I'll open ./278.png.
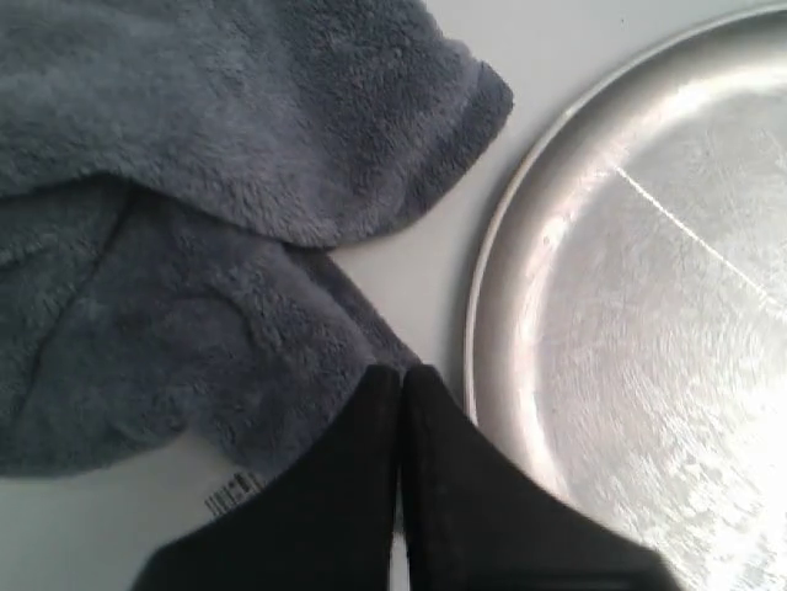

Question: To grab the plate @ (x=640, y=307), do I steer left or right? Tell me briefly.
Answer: Right.

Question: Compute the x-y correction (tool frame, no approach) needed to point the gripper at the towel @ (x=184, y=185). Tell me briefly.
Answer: That's 6.1cm to the left and 3.5cm up.

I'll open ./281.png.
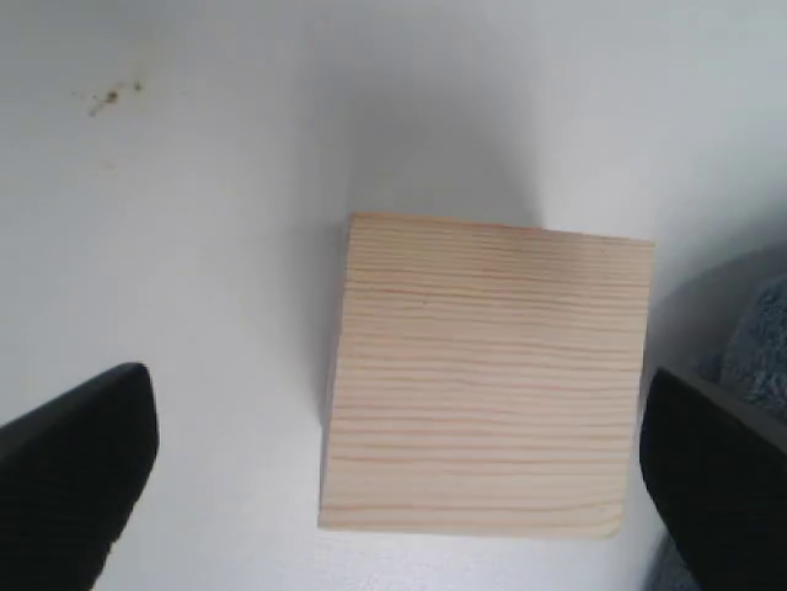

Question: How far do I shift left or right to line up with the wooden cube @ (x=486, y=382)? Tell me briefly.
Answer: Maybe 2.2cm to the right.

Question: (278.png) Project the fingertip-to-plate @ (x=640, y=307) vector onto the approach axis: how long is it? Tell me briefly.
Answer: 10.0cm ahead.

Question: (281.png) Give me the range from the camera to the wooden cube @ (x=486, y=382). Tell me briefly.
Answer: The wooden cube @ (x=486, y=382) sits about 15.0cm away.

